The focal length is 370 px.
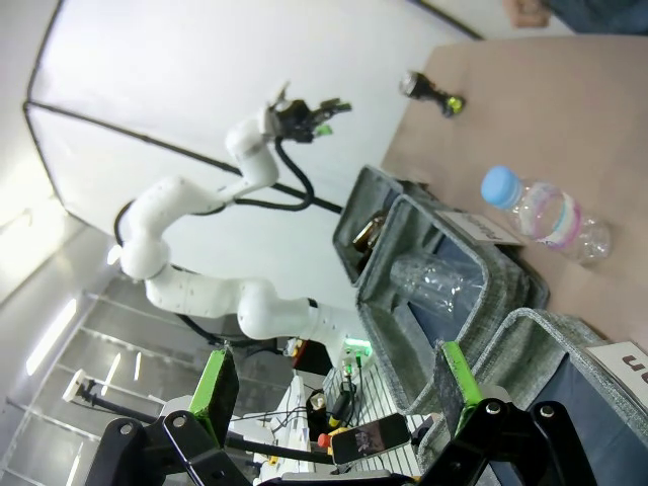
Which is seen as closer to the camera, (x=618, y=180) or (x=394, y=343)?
(x=618, y=180)

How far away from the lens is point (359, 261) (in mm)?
849

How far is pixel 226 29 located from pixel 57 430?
3.75 meters

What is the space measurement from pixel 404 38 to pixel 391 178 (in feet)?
2.88

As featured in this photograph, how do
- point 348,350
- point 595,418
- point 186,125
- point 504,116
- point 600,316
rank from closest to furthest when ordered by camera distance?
point 595,418 < point 600,316 < point 504,116 < point 348,350 < point 186,125

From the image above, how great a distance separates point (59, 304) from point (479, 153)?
4.24 meters

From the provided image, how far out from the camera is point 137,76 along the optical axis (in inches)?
47.41

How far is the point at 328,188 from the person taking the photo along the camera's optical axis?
1509 millimetres

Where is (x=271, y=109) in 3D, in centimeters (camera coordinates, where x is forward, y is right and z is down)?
(84.5, -12.8, -34.0)

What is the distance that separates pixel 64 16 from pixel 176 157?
0.81 meters

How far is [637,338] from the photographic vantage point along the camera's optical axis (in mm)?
243

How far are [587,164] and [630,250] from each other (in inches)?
5.12

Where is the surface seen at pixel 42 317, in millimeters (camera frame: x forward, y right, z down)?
(2993, -2940, 701)

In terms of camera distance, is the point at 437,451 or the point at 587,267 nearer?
the point at 587,267

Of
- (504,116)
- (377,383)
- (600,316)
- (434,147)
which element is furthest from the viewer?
(377,383)

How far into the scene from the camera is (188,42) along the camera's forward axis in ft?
3.77

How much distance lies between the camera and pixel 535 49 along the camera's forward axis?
485mm

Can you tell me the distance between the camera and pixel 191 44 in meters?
1.15

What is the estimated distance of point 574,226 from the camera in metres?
0.27

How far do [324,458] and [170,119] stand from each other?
51.49 inches

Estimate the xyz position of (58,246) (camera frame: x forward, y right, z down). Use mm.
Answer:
(3160, -2792, -37)

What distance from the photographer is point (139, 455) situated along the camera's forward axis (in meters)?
0.08
